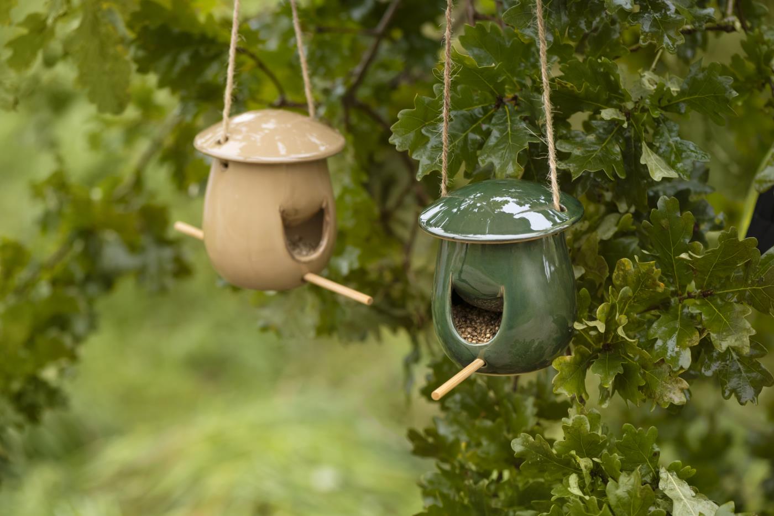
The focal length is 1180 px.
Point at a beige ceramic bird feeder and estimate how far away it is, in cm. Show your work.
Pixel: (270, 201)
Edge pixels: (262, 111), (278, 289)
Apparent size = sqrt((278 - 262)^2 + (289 - 111)^2) = 179 px
Actual size: about 16.7 cm
Depth = focal length * actual size / apparent size = 1180 * 16.7 / 179 = 110.1 cm
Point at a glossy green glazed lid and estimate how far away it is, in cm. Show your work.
Pixel: (498, 213)
Edge pixels: (419, 216), (582, 208)
Apparent size = sqrt((582 - 419)^2 + (216 - 208)^2) = 163 px
Actual size: about 12.7 cm
Depth = focal length * actual size / apparent size = 1180 * 12.7 / 163 = 91.9 cm
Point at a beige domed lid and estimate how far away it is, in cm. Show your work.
Pixel: (271, 139)
Edge pixels: (193, 140), (342, 137)
Apparent size = sqrt((342 - 193)^2 + (140 - 137)^2) = 149 px
Actual size: about 13.6 cm
Depth = focal length * actual size / apparent size = 1180 * 13.6 / 149 = 107.7 cm
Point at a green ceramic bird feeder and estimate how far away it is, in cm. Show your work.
Pixel: (503, 275)
Edge pixels: (501, 179), (505, 374)
Apparent size = sqrt((505 - 501)^2 + (374 - 179)^2) = 195 px
Actual size: about 15.5 cm
Depth = focal length * actual size / apparent size = 1180 * 15.5 / 195 = 93.8 cm
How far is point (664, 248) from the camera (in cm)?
94.6
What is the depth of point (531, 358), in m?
0.948
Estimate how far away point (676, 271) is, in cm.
94.5
